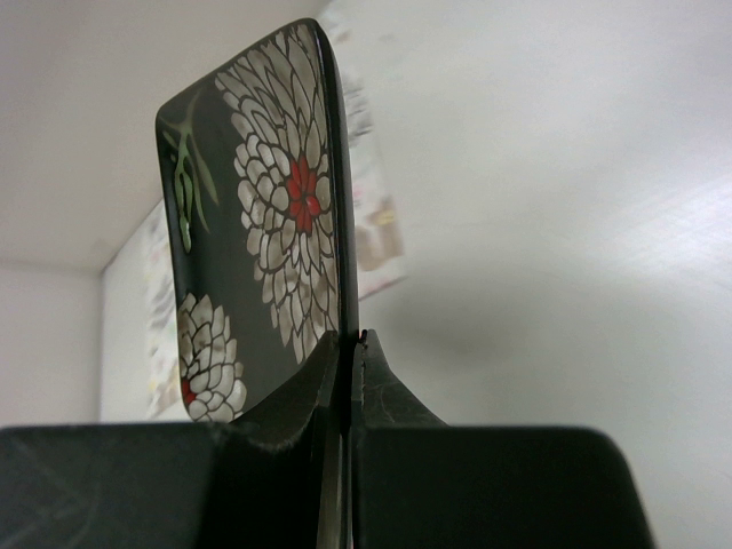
Operator: Where along the depth axis is the point at (318, 328), counting from the camera? Round it.
Robot: roughly 18 centimeters
Operator: Estimate how far from the lens the point at (13, 227) is. Round it.
Robot: roughly 81 centimeters
Operator: Please give distance of the point at (541, 348) from the point at (13, 227). Round it.
Robot: roughly 92 centimeters
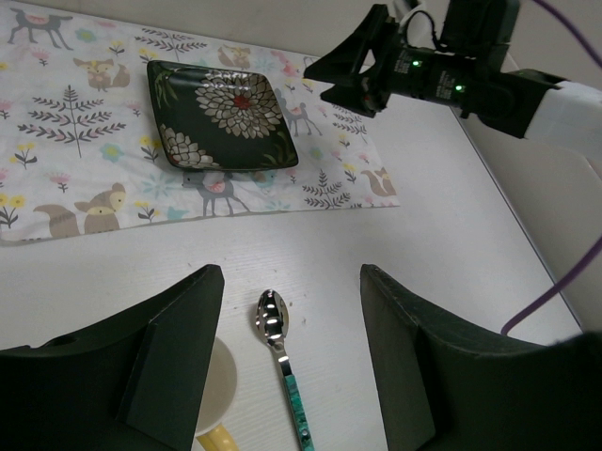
Operator: Where along the depth axis is the point at (439, 170), counting from the camera? Round it.
Robot: roughly 74 centimeters
Operator: Estimate how far from the lens the point at (124, 254) is. Round it.
Robot: roughly 40 centimeters
Operator: Please give distance of the point at (99, 264) from the point at (124, 254). Round it.
Robot: roughly 3 centimeters
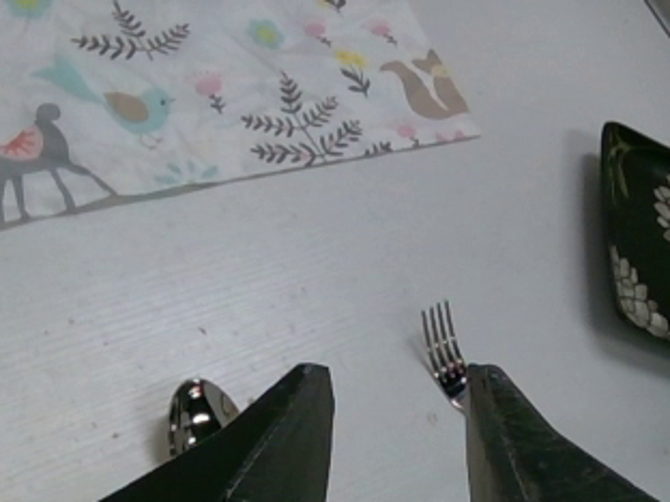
Operator: Where along the depth axis is the point at (353, 138), counting from the camera? Round it.
Robot: roughly 57 centimeters
Operator: Estimate how far from the lens the point at (254, 286) is. Round it.
Robot: roughly 48 centimeters
Operator: Please give distance of the point at (112, 325) from the point at (282, 316). Round it.
Robot: roughly 9 centimeters
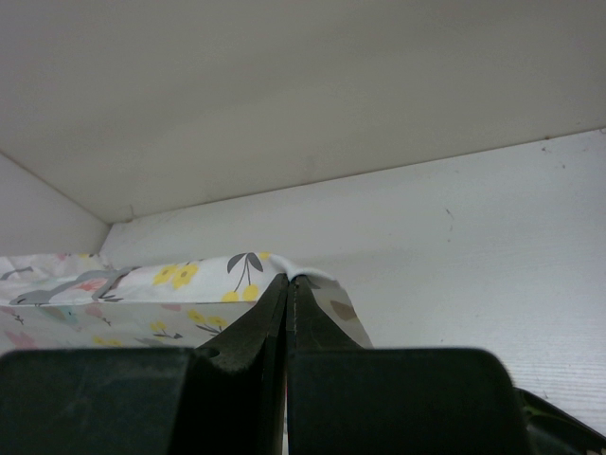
Operator: Where along the depth axis is the point at (428, 67), counting from the camera? Round it.
Robot: roughly 53 centimeters
Operator: Estimate how far from the lens the point at (328, 41) is. Round it.
Robot: roughly 52 centimeters
Operator: Please give distance of the point at (212, 138) from the point at (427, 17). Round it.
Robot: roughly 41 centimeters
